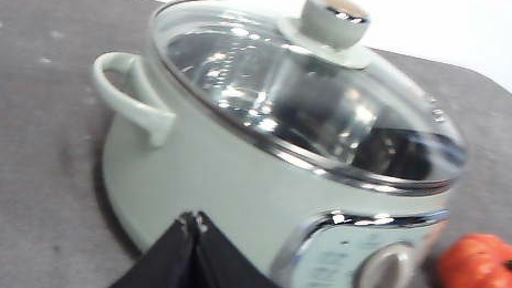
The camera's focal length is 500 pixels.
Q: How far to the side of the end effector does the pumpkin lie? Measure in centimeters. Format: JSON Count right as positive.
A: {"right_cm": 23.8}
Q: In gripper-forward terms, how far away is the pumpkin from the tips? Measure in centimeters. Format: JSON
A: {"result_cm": 22.3}
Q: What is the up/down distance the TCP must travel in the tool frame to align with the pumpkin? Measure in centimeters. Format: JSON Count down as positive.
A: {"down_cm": 18.5}
